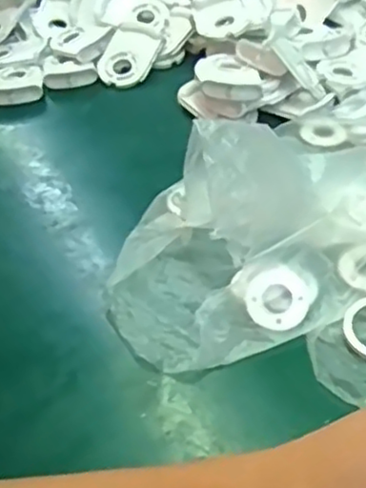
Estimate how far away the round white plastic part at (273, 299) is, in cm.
48.0
